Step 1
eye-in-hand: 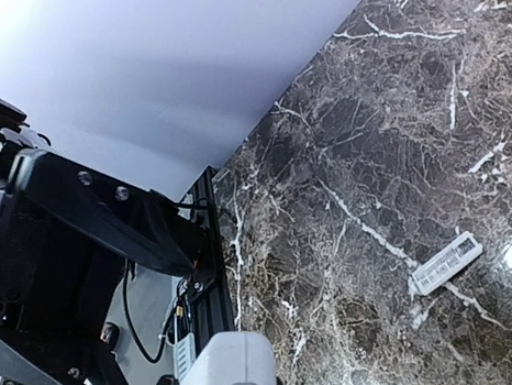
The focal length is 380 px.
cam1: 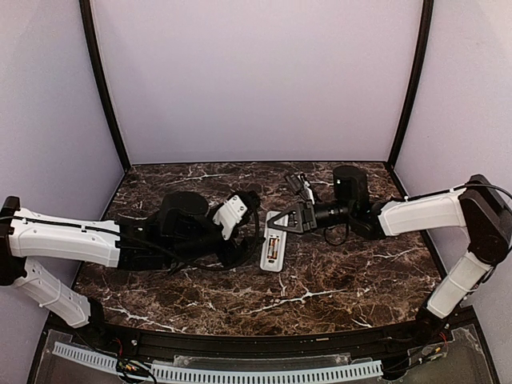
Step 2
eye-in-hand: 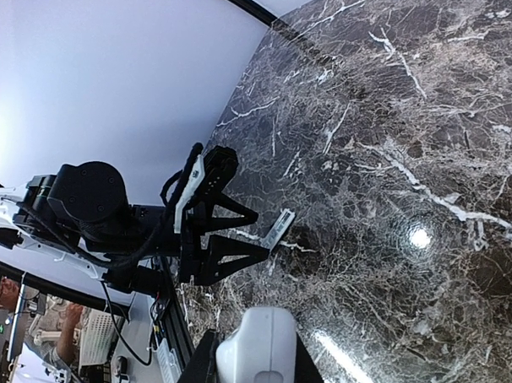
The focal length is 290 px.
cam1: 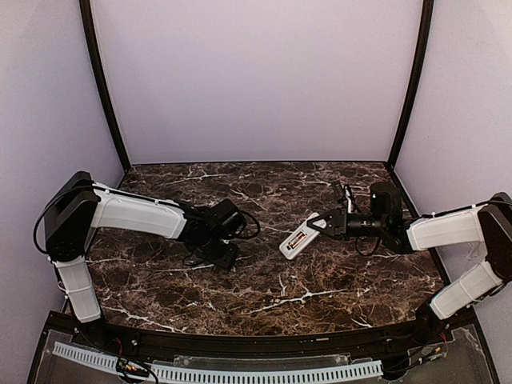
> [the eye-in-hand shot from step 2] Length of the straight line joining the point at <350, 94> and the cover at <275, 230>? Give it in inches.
7.4 inches
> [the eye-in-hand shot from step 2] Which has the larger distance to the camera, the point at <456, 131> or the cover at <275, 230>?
the cover at <275, 230>
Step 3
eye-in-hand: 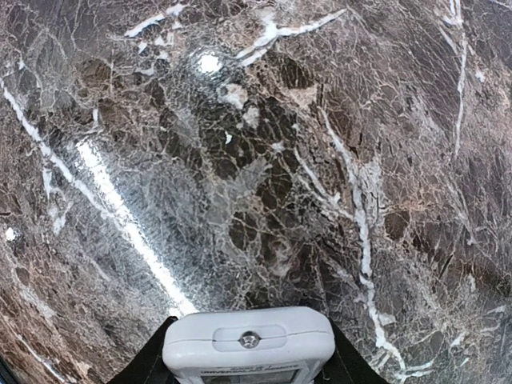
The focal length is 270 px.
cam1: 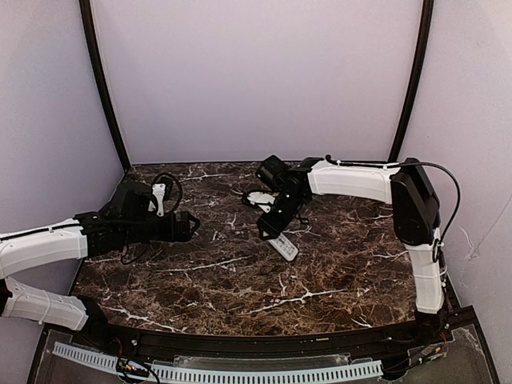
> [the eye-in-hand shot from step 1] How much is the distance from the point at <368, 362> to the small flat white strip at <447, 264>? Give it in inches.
3.8 inches
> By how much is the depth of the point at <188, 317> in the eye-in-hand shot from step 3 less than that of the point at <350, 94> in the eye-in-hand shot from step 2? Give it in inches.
10.2 inches
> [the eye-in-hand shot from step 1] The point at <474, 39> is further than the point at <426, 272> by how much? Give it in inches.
2.8 inches
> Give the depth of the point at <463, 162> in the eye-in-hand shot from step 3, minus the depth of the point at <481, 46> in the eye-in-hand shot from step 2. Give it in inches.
-2.3 inches
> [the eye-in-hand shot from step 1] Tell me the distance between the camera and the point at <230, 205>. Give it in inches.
23.7 inches
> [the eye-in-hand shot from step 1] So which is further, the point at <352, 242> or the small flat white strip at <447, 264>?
the point at <352, 242>
